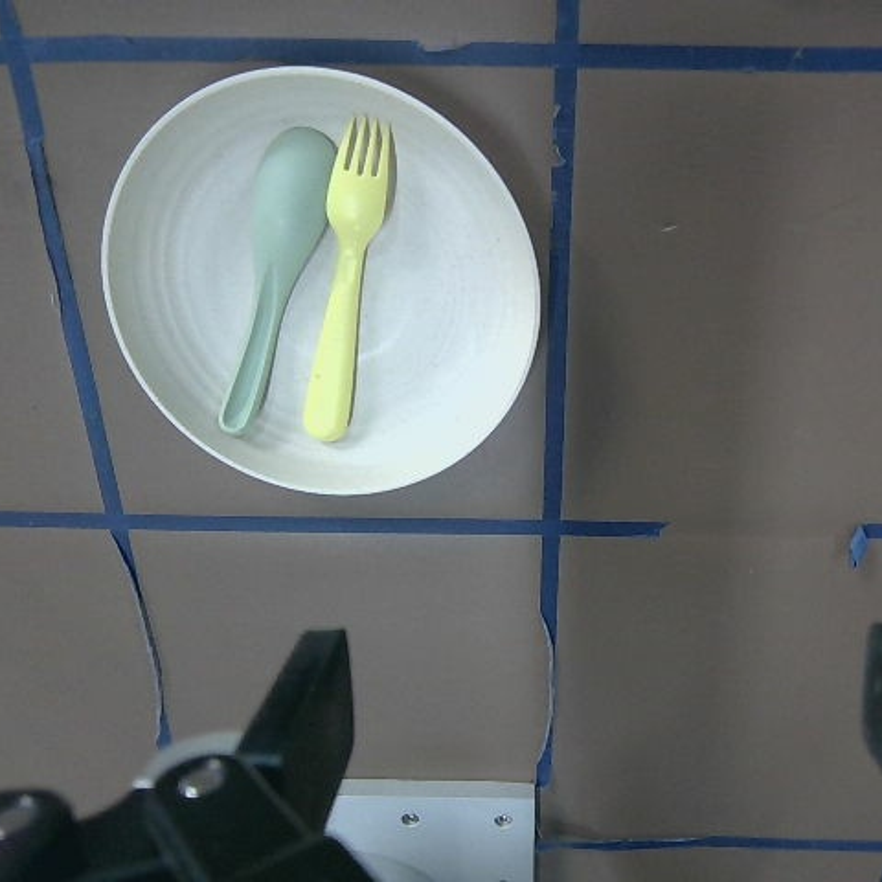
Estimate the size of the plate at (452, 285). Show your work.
Physical span ~ 19.5 cm
Edges: (160, 120), (481, 441)
Apparent span = sqrt((481 - 160)**2 + (441 - 120)**2) = 454 px
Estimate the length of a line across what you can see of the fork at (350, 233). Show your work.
Physical span ~ 15.3 cm
Edges: (316, 437), (370, 120)
Apparent span = sqrt((370 - 316)**2 + (437 - 120)**2) = 322 px
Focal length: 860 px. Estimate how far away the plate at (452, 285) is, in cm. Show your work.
Distance from the camera = focal length * physical span / apparent span = 860 * 19.5 / 454 = 36.9 cm
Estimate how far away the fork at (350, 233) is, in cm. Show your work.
Distance from the camera = focal length * physical span / apparent span = 860 * 15.3 / 322 = 40.9 cm
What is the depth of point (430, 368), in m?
0.425
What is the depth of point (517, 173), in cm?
39.1
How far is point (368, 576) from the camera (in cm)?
48.3
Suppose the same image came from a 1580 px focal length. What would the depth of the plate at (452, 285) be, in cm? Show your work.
Distance from the camera = focal length * physical span / apparent span = 1580 * 19.5 / 454 = 67.9 cm
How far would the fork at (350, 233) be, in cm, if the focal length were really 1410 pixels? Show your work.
Distance from the camera = focal length * physical span / apparent span = 1410 * 15.3 / 322 = 67.0 cm
